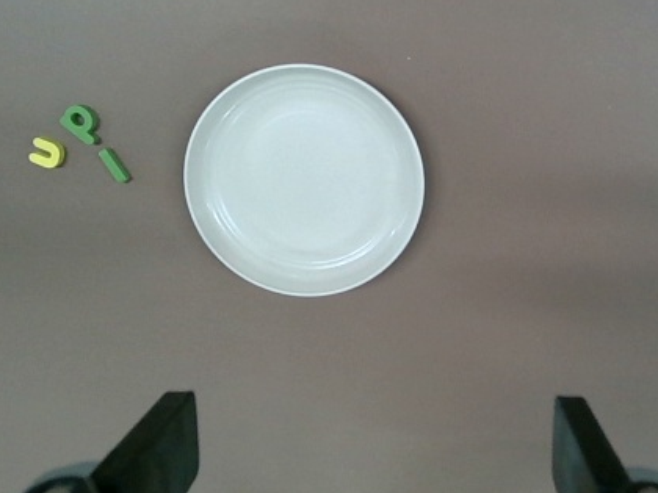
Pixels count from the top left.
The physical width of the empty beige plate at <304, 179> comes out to 201mm.
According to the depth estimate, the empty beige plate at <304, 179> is 524mm from the camera.
